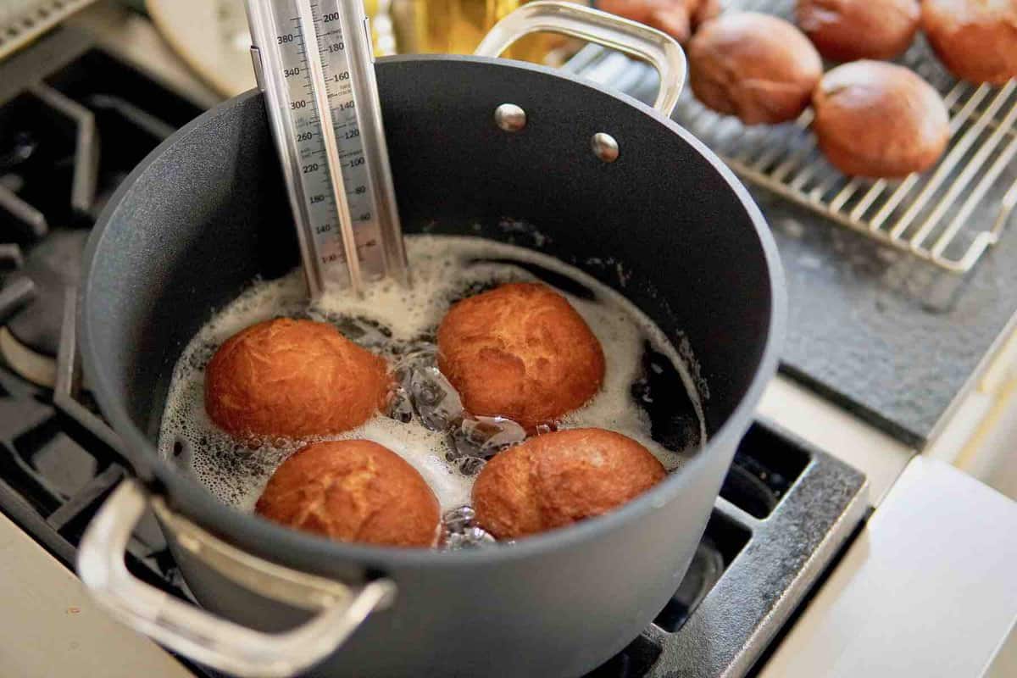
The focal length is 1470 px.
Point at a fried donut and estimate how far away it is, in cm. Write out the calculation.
Pixel: (560, 480)
Edges: (473, 505), (654, 457)
Size in the image = sqrt((654 - 473)^2 + (505 - 457)^2) = 187 px
Actual size: about 7.4 cm
Distance from the camera = focal length * actual size / size in the image = 1470 * 7.4 / 187 = 58.2 cm
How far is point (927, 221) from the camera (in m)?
0.771
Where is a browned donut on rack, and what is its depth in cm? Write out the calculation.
Pixel: (879, 120)
Edges: (813, 100), (947, 139)
Size in the image = sqrt((947 - 813)^2 + (139 - 100)^2) = 140 px
Actual size: about 7.3 cm
Distance from the camera = focal length * actual size / size in the image = 1470 * 7.3 / 140 = 76.7 cm
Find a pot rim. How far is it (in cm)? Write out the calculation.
Pixel: (424, 558)
Edges: (124, 441), (785, 319)
Size in the image = sqrt((785 - 124)^2 + (441 - 319)^2) = 672 px
Actual size: about 22.1 cm
Distance from the camera = focal length * actual size / size in the image = 1470 * 22.1 / 672 = 48.3 cm
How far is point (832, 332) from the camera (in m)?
0.724
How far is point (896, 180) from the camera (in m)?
0.774
